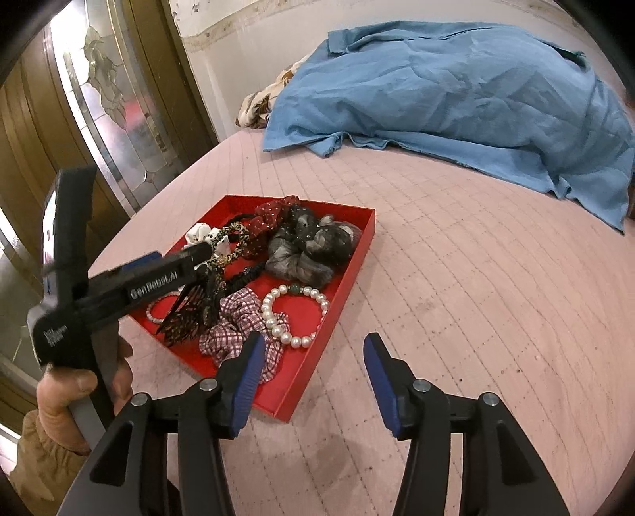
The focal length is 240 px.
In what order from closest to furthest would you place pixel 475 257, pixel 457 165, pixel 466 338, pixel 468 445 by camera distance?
pixel 468 445, pixel 466 338, pixel 475 257, pixel 457 165

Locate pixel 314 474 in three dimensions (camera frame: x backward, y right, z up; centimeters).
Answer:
(-13.3, 0.1, -14.8)

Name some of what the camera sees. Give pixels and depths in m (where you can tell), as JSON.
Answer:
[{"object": "pink quilted bed", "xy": [457, 278], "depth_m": 0.227}, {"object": "pearl bracelet", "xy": [296, 314]}]

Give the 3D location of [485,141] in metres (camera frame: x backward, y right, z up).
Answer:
(-0.351, 0.354, 0.271)

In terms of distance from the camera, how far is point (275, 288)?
0.25 meters

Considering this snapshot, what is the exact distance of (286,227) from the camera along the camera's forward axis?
0.25m

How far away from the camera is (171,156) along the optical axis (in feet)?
2.87

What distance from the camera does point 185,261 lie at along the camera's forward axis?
0.15 meters

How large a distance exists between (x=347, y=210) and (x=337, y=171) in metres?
0.18

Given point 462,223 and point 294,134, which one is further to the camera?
point 294,134

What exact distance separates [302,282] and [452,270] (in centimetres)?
16.3

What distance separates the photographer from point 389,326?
20.9 centimetres

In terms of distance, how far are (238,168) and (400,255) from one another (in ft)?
1.45

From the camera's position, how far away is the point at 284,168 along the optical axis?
1.531 feet

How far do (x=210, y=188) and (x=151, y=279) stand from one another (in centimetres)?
42.4

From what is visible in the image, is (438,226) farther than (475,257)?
Yes

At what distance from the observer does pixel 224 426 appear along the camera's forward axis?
6.3cm

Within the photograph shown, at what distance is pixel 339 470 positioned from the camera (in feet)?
0.44
